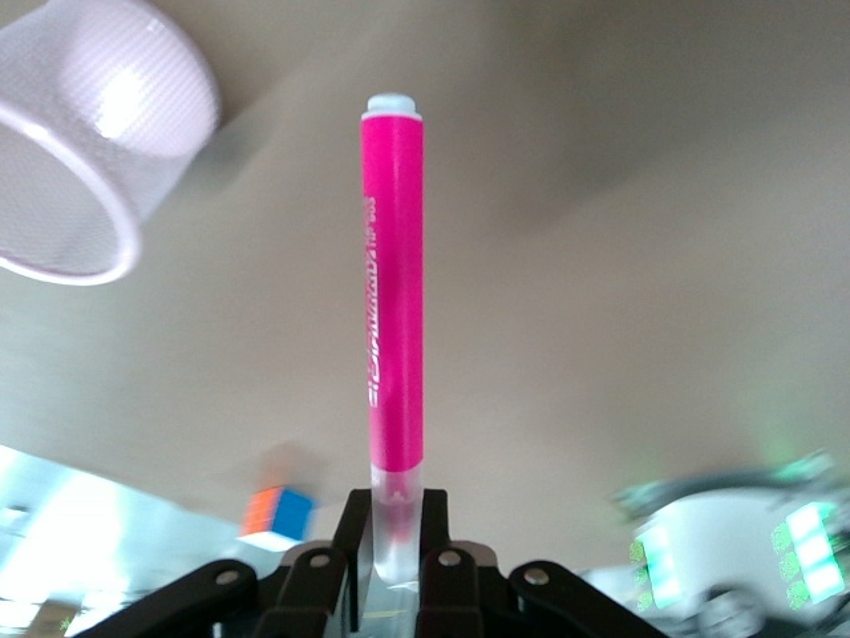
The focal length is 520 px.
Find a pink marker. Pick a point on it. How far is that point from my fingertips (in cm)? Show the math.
Where the fingertips would meet: at (396, 519), depth ≈ 16.4 cm
Pink marker: at (391, 126), depth ≈ 11.2 cm
Forward = object depth - fingertip depth = 11.2 - 16.4 = -5.2 cm
Right of the fingertips ≈ 0.2 cm
Down from the fingertips ≈ -10.5 cm
Distance = √(forward² + right² + down²) = √((-5.2)² + 0.2² + (-10.5)²) = 11.7 cm
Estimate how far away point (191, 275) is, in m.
0.356
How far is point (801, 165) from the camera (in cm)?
24.6
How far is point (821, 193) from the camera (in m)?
0.257
